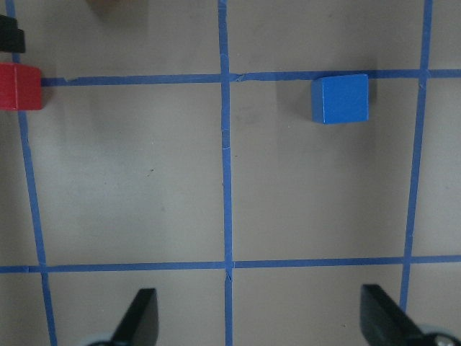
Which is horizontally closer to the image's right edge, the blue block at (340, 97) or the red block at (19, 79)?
the blue block

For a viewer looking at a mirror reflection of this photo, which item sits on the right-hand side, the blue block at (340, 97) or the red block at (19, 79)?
the red block

